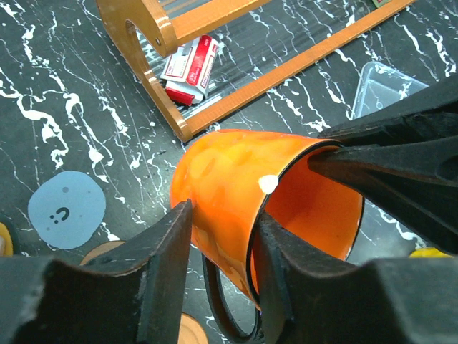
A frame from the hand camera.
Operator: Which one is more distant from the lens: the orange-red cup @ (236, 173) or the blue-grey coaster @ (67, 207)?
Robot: blue-grey coaster
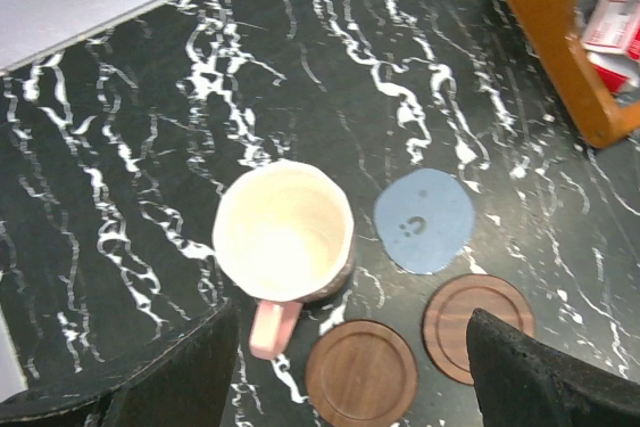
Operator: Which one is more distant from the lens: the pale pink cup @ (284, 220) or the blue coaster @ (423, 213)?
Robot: blue coaster
